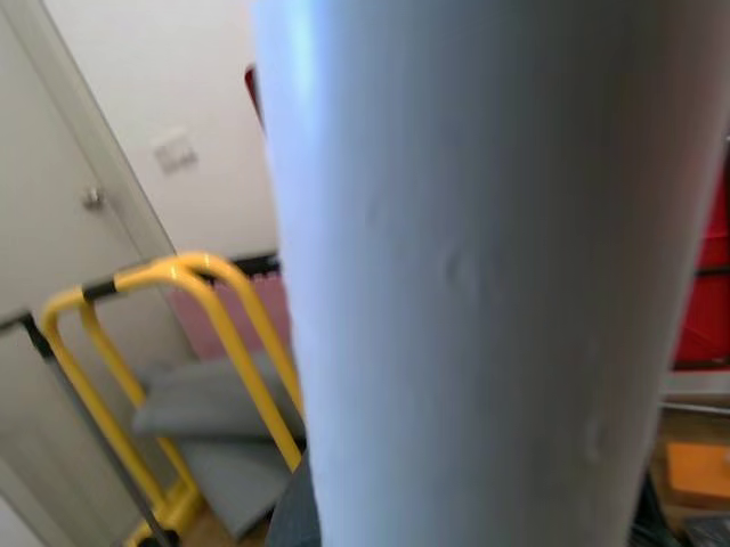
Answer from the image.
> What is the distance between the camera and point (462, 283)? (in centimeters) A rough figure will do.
Approximately 7 cm
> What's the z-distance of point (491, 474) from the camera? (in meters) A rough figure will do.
Approximately 0.08 m
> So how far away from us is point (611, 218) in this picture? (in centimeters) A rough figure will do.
Approximately 6 cm
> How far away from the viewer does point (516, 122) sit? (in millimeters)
Approximately 58 mm
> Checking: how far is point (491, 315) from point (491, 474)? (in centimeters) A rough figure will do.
Approximately 3 cm
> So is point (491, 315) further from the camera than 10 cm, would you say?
No
